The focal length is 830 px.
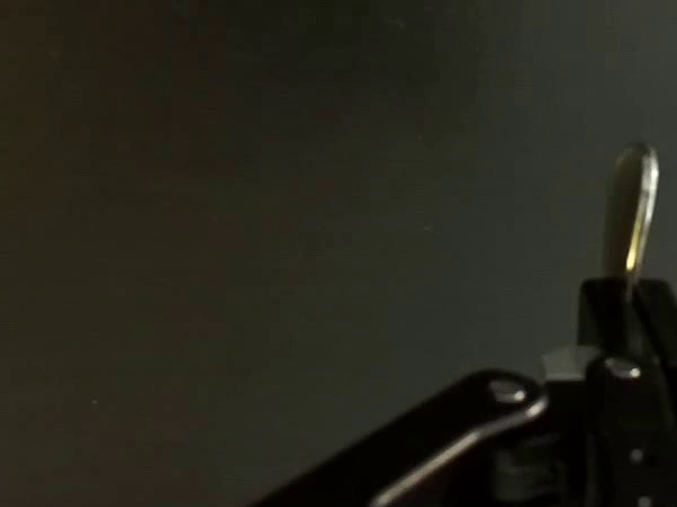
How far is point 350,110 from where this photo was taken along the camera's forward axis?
0.233m

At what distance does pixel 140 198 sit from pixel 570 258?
129 mm

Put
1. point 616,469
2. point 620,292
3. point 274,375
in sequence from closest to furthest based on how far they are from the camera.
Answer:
1. point 616,469
2. point 620,292
3. point 274,375

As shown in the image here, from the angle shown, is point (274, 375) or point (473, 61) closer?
point (473, 61)

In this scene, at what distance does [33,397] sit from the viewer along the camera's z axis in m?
0.263

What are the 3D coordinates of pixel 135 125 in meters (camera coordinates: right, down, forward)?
(-0.052, -0.034, 0.230)

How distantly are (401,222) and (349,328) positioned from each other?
0.039m

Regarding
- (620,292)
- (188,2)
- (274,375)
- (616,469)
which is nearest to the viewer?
(616,469)

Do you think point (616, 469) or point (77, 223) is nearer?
point (616, 469)

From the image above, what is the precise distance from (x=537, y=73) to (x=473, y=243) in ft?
0.182

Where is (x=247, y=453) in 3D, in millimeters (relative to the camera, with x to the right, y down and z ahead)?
(-29, 65, 279)

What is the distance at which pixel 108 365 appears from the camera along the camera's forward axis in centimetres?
26.1

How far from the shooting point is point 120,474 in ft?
0.911

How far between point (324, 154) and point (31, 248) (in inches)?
3.26

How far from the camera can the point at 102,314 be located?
25.3 cm

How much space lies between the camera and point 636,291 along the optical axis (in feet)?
0.516

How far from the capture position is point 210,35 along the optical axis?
22.2 centimetres

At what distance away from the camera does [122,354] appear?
26.0cm

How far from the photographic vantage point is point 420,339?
26.6 cm

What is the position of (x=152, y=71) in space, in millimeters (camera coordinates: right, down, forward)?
(-46, -47, 225)

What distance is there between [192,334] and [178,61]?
8.1 centimetres

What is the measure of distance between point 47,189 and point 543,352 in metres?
0.157

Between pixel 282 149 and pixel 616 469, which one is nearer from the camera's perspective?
pixel 616 469
